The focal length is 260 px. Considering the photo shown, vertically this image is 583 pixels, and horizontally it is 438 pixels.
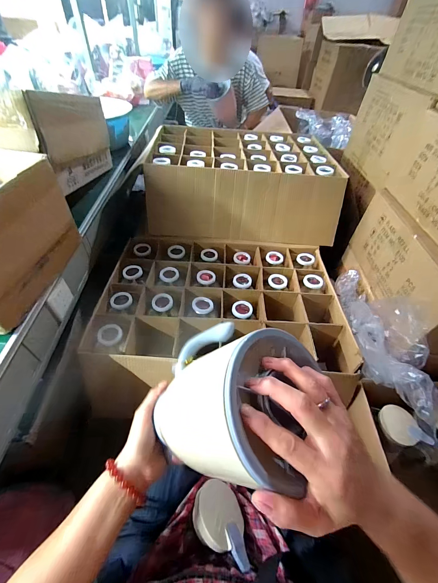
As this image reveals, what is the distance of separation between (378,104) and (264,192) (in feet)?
1.84

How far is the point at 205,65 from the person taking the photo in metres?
1.22

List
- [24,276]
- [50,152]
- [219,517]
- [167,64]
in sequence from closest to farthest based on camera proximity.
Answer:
[219,517] < [24,276] < [50,152] < [167,64]

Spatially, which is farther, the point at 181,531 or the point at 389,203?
the point at 389,203

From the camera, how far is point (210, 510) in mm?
380

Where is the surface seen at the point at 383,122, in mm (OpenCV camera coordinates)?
(564, -580, 906)

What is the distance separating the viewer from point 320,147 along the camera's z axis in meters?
1.09

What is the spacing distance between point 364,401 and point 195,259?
61.2 centimetres

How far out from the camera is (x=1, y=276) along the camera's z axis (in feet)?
1.44

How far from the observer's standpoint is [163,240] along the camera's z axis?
88.2cm

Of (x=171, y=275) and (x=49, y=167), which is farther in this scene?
(x=171, y=275)

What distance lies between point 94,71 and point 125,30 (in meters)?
0.95

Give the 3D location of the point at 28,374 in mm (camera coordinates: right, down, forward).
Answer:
(-388, 170, 540)

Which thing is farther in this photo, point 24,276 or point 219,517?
point 24,276

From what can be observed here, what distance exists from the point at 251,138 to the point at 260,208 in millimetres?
417

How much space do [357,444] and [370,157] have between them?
107.6 cm

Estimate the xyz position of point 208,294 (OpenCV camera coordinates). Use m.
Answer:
(-0.028, 0.009, 0.750)

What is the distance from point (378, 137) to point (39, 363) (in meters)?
1.23

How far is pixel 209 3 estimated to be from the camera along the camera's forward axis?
107.2 centimetres

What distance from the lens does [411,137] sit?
73.8 cm

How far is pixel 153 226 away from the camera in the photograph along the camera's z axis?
87.4 cm

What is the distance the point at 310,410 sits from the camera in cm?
21.0

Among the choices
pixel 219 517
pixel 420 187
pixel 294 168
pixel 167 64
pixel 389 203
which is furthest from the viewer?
pixel 167 64
